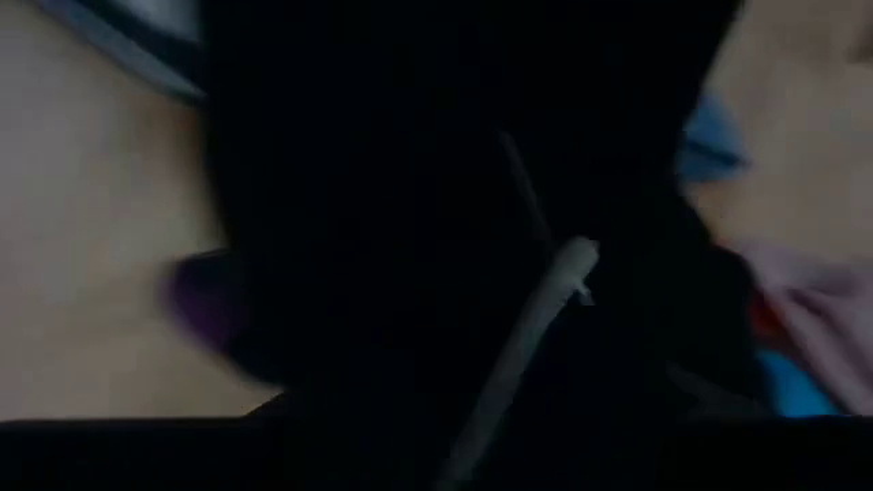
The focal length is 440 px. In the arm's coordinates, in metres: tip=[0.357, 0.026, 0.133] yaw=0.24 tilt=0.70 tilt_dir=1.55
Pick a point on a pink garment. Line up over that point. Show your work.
Pink garment: pixel (795, 285)
Spot straight below the gripper: (406, 366)
Gap right in the picture ≈ 0.238 m
Gap up in the picture ≈ 0.049 m
Picture right, in the arm's axes = (cos(yaw), sin(yaw)) = (cos(0.24), sin(0.24)) = (0.971, 0.238)
Picture up, in the arm's axes = (-sin(yaw), cos(yaw)) = (-0.238, 0.971)
Move = gap right · picture right + gap up · picture up = 0.238 · (0.971, 0.238) + 0.049 · (-0.238, 0.971) = (0.219, 0.104) m
New position = tip + move = (0.357, 0.026) + (0.219, 0.104) = (0.576, 0.130) m
Length of the move = √(0.219² + 0.104²) = 0.242 m
Lined up to begin with (within 0.02 m)? 0.242 ≥ 0.02, so no
